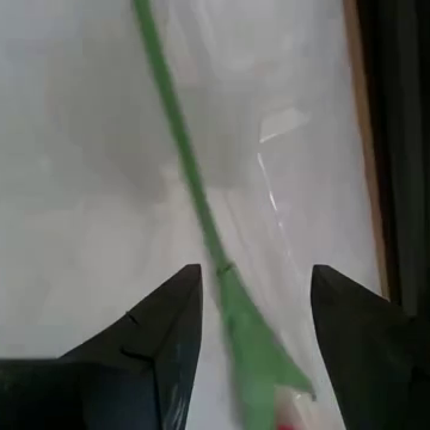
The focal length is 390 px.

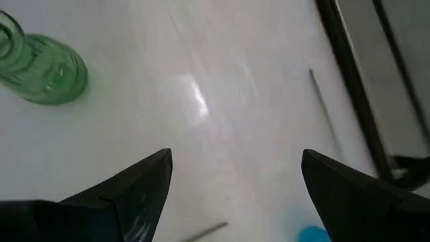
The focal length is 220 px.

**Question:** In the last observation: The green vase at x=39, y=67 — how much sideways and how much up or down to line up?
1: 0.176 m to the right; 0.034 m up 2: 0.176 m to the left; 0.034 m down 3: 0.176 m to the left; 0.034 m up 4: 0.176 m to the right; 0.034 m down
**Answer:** 3: 0.176 m to the left; 0.034 m up

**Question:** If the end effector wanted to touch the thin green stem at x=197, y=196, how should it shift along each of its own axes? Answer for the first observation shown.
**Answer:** 0.019 m to the left; 0.015 m up; 0.035 m forward

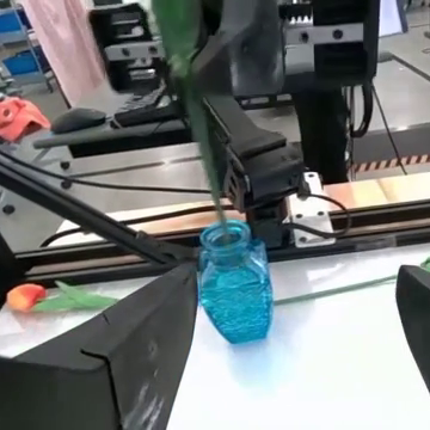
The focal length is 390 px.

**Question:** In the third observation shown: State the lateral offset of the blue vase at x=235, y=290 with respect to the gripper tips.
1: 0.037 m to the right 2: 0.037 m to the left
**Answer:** 2: 0.037 m to the left

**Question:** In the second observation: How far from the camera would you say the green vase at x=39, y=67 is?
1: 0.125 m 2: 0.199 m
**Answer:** 2: 0.199 m

